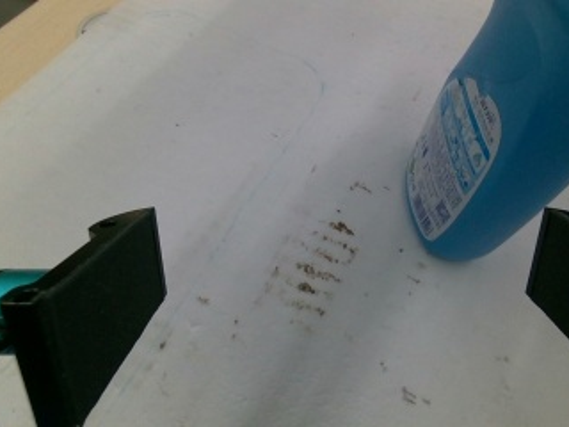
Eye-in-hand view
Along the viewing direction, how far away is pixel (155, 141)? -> 11.0 inches
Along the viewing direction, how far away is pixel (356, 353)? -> 8.4 inches
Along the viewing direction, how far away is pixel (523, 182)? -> 5.9 inches
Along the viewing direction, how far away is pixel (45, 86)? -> 12.0 inches
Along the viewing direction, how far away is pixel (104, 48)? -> 12.6 inches
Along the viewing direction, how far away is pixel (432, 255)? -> 9.4 inches
